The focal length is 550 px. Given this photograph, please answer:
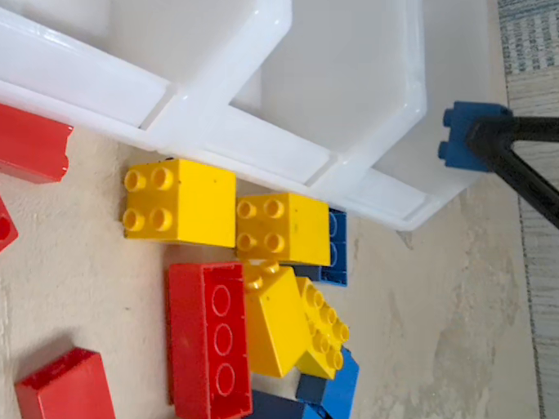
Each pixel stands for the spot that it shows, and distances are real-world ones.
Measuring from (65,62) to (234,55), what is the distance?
6.5 cm

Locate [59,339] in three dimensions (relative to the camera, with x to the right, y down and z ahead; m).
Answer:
(-0.084, 0.049, 0.205)

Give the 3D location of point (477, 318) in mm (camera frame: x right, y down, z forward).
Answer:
(158, 86, 591)

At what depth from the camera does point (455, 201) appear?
0.572 meters

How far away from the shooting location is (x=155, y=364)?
250mm

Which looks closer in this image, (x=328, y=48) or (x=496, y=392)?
(x=328, y=48)

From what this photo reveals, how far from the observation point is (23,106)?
0.532ft

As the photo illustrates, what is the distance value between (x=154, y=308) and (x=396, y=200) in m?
0.175

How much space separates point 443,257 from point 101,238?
0.367 metres

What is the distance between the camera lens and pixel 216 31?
7.89 inches

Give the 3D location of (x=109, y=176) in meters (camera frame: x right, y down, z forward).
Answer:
(-0.071, -0.013, 0.230)

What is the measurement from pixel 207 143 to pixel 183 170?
0.56 inches

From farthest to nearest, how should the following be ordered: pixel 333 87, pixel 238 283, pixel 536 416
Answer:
pixel 536 416 > pixel 333 87 > pixel 238 283

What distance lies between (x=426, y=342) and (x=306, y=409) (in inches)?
8.24

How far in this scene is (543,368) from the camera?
2.581 feet

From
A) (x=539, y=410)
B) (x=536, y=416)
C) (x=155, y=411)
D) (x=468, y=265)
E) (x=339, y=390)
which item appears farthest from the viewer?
(x=539, y=410)

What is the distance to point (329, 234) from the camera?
0.345 metres

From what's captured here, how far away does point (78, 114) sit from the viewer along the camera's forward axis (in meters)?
0.177

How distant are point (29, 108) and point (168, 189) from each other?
0.074m

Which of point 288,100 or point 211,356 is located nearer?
point 211,356

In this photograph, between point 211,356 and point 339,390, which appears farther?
point 339,390

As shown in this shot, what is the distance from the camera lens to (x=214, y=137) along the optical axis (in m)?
0.231

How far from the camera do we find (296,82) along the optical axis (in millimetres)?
324
